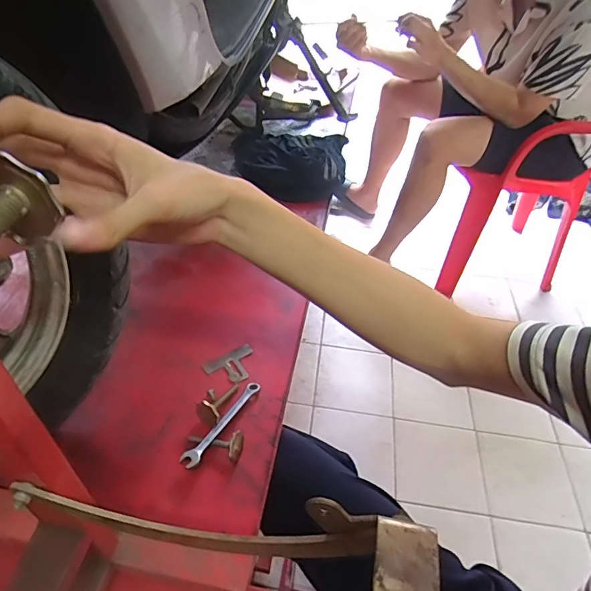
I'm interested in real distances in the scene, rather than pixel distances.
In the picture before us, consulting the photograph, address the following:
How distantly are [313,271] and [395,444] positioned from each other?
0.863 m

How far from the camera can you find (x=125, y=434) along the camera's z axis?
0.532 m

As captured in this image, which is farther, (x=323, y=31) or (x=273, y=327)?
(x=323, y=31)

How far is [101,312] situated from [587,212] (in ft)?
6.912

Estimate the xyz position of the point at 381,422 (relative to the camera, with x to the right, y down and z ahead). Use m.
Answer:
(0.215, 0.319, 1.120)

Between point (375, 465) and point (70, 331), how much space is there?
82.8 cm

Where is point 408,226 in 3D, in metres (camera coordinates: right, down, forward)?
(0.357, -0.218, 1.408)

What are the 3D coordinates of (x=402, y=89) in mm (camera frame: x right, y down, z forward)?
(322, -618, 1339)

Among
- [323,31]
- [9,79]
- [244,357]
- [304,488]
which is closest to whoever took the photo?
[9,79]

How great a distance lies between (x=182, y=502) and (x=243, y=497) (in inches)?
2.51

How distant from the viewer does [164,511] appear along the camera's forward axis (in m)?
0.459

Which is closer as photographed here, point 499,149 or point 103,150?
point 103,150

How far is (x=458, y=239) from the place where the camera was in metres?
1.478

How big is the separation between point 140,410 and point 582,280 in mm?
1641

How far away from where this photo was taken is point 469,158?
46.12 inches

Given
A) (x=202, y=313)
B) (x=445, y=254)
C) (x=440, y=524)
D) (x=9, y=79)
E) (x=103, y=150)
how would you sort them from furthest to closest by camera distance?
1. (x=445, y=254)
2. (x=440, y=524)
3. (x=202, y=313)
4. (x=9, y=79)
5. (x=103, y=150)

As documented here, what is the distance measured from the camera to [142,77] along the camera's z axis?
0.423m

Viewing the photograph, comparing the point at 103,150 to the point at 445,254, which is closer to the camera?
the point at 103,150

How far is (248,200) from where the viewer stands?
1.016ft

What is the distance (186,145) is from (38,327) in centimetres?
30.8

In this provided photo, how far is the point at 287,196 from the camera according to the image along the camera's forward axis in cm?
92.8

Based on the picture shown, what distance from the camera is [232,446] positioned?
50.1 cm

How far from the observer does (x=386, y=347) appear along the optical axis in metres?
0.386
